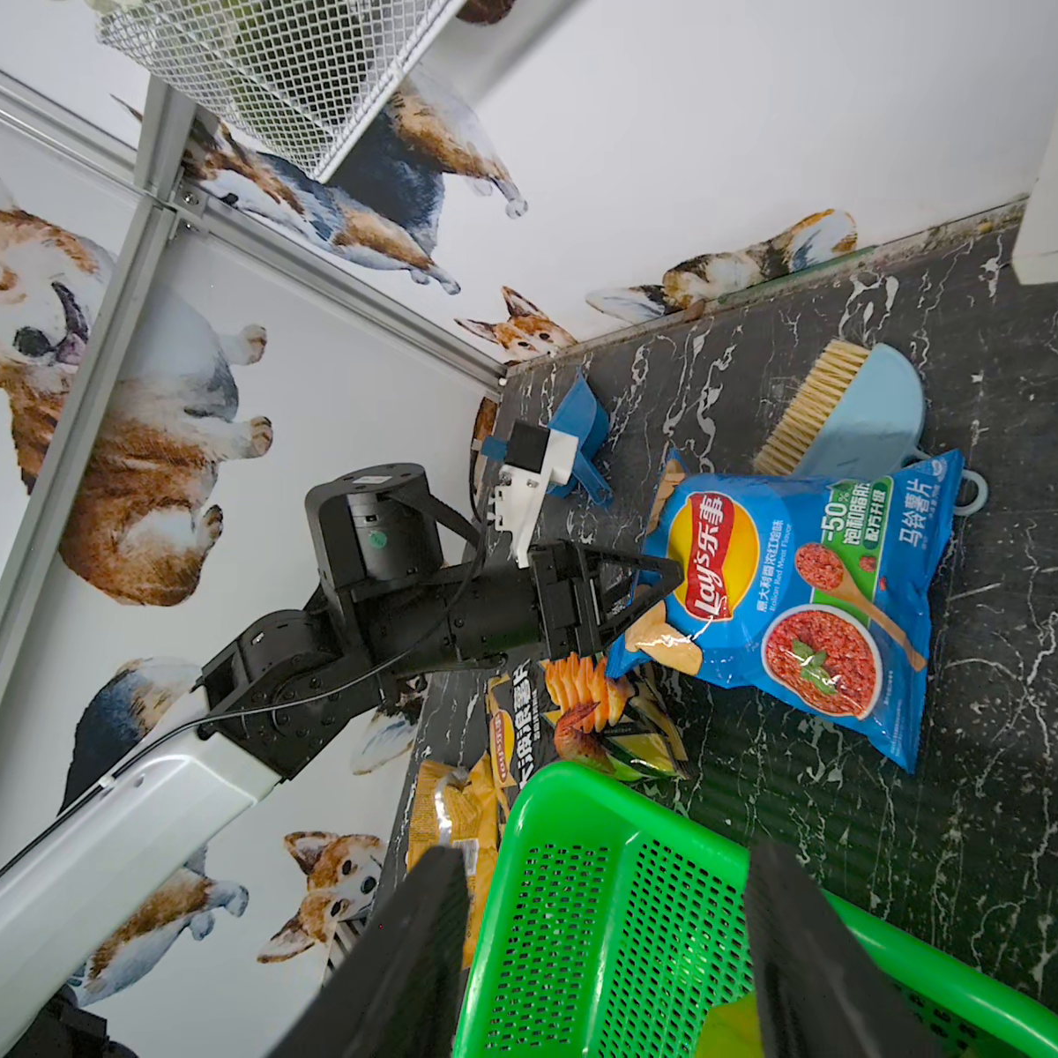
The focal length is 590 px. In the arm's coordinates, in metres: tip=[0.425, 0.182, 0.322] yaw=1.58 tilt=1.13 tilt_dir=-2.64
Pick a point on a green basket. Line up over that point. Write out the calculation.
Green basket: at (611, 942)
Spot straight below the gripper: (1054, 861)
Offset right in the image ≈ -0.305 m
Offset up in the image ≈ -0.056 m
Image right, in the arm's axes = (cos(yaw), sin(yaw)) = (cos(1.58), sin(1.58)) = (-0.009, 1.000)
Image up, in the arm's axes = (-sin(yaw), cos(yaw)) = (-1.000, -0.009)
Move = offset right · image right + offset up · image up = -0.305 · (-0.009, 1.000) + (-0.056) · (-1.000, -0.009) = (0.059, -0.304) m
Target = tip + move = (0.425, 0.182) + (0.059, -0.304) = (0.484, -0.122) m
Length of the move = √(0.059² + (-0.304)²) = 0.310 m
Lined up already (within 0.02 m)? 0.310 ≥ 0.02, so no
